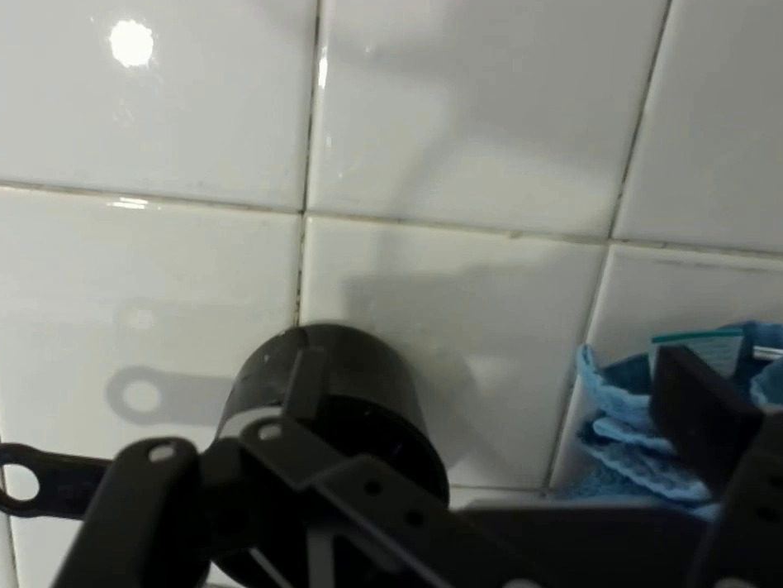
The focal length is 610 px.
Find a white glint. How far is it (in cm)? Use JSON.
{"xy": [129, 36], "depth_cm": 18.5}
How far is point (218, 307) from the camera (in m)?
0.219
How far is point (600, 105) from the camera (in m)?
0.202
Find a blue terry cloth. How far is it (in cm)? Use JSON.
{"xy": [638, 470], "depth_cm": 21.0}
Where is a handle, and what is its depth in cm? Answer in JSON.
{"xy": [69, 475], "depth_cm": 17.2}
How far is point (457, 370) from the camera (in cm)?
23.5
